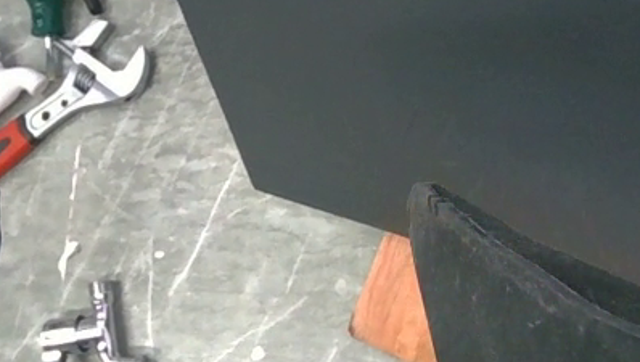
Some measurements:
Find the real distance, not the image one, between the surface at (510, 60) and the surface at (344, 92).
8.7 centimeters.
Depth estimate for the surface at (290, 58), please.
32.0 centimeters.
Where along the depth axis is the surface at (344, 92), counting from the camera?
33.3 centimeters.
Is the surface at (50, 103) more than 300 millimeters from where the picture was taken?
Yes.
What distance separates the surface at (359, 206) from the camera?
45.9 centimeters.
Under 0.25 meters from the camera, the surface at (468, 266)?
Yes.
